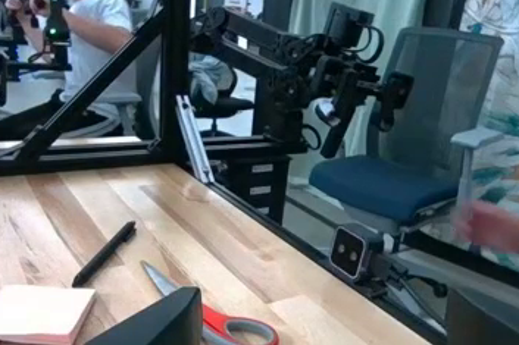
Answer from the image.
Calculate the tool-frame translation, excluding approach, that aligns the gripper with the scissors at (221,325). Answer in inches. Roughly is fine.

Left 3 inches and down 6 inches.

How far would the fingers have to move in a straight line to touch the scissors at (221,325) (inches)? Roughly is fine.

11 inches.

